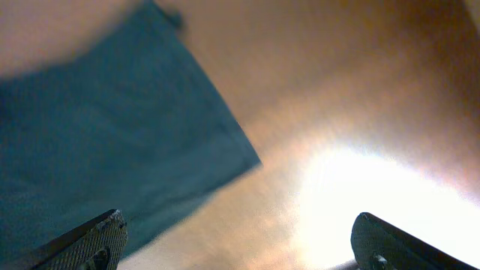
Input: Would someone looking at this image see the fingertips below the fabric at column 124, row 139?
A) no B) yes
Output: B
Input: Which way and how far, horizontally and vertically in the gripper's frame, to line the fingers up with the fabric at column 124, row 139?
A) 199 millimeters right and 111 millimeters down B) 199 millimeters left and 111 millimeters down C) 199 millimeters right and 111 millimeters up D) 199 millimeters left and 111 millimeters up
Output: B
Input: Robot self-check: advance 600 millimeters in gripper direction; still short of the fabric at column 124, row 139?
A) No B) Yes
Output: A
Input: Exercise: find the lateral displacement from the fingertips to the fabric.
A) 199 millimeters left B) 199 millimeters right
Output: A
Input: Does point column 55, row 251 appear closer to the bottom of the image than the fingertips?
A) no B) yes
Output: B
